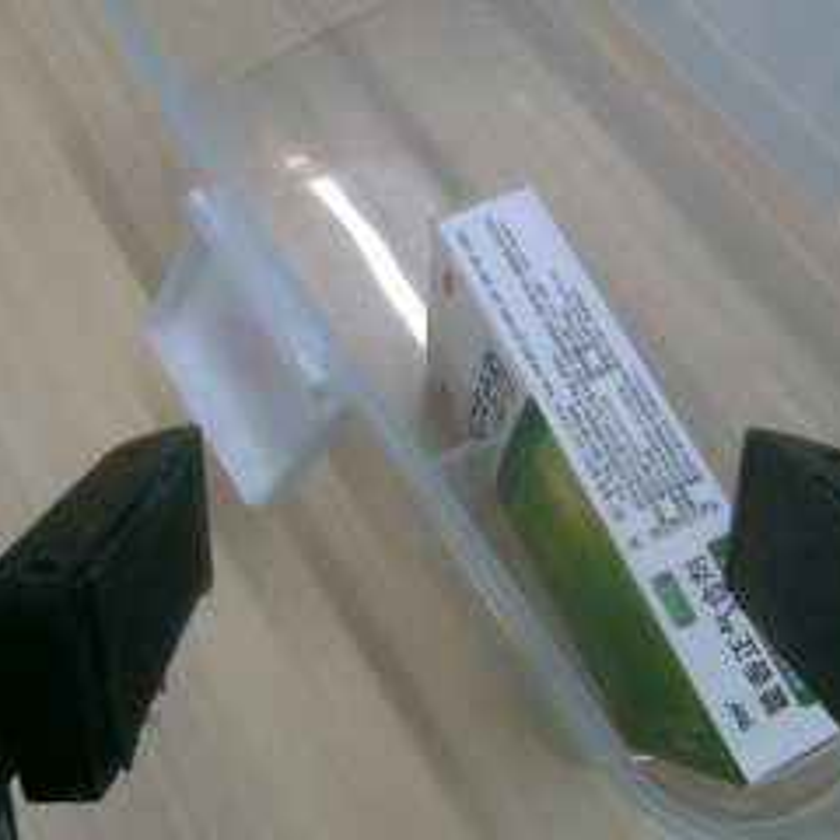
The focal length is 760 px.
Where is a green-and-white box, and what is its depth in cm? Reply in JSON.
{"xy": [614, 498], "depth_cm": 16.0}
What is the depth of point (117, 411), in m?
0.273
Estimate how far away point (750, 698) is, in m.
0.146
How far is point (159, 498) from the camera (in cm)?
8.2
